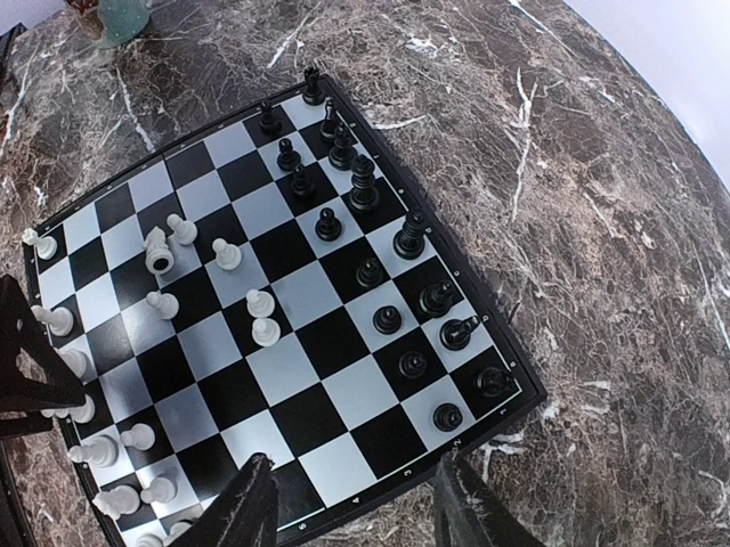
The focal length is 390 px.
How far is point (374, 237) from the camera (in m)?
0.23
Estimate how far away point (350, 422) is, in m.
0.20
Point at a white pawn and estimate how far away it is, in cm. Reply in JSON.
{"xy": [229, 256], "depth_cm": 22.1}
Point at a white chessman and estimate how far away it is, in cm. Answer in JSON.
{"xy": [47, 245], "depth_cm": 22.4}
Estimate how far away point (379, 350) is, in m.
0.21
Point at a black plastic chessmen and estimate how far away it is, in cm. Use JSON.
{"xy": [408, 244], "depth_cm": 22.2}
